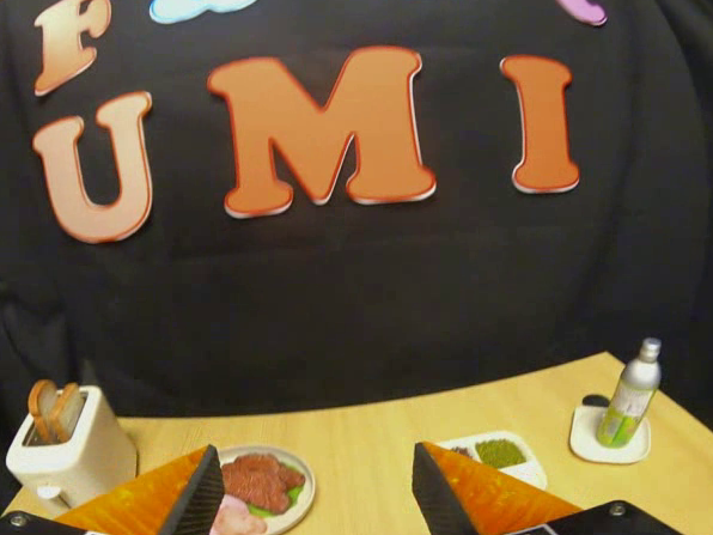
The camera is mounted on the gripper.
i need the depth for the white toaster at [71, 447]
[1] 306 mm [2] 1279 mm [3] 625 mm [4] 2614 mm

[1] 306 mm

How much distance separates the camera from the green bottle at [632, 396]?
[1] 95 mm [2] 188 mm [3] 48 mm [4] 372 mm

[4] 372 mm

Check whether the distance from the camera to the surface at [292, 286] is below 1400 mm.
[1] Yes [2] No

[1] Yes

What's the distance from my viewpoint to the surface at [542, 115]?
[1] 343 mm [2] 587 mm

[2] 587 mm

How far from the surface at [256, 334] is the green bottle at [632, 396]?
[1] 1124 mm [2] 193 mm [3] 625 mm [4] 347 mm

[3] 625 mm

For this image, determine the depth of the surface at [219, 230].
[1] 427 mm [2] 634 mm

[2] 634 mm

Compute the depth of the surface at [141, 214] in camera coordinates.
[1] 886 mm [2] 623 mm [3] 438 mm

[2] 623 mm

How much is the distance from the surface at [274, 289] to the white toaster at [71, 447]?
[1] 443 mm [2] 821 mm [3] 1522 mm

[1] 443 mm

